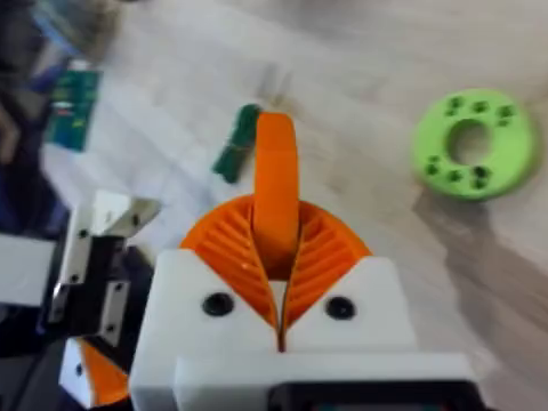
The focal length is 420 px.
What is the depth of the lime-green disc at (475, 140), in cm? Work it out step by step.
True size ~ 9.0 cm
Opposite edges: (475, 89), (475, 199)
Apparent size = 199 - 89 = 110 px
Depth = focal length * true size / apparent size = 420 * 9.0 / 110 = 34.4 cm
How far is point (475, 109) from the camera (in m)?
0.335
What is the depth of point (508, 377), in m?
0.302
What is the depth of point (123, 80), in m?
0.732
